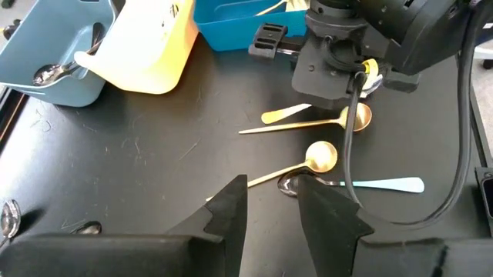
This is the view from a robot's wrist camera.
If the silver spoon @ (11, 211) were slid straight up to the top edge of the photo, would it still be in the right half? No
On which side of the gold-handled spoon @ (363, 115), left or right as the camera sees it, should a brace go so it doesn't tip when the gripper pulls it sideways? Left
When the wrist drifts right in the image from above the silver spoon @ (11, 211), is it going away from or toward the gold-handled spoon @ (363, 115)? Toward
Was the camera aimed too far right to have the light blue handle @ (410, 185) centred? No
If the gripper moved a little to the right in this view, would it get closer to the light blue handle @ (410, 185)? Yes
